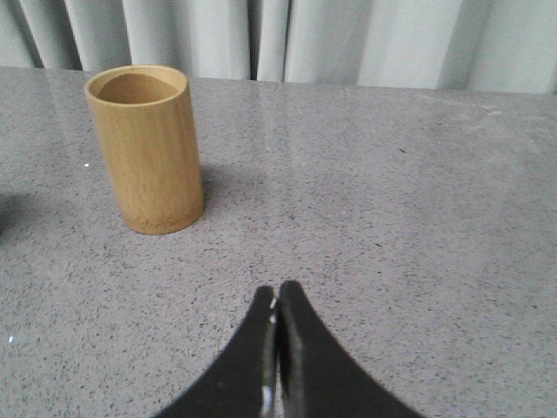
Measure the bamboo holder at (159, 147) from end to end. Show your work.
Physical size ≈ 14.7 cm
Opposite edges: (130, 65), (177, 230)
Apparent size = √((177 − 130)² + (230 − 65)²) = 172 px
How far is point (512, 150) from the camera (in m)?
0.517
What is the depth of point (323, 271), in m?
0.357
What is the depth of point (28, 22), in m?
0.654
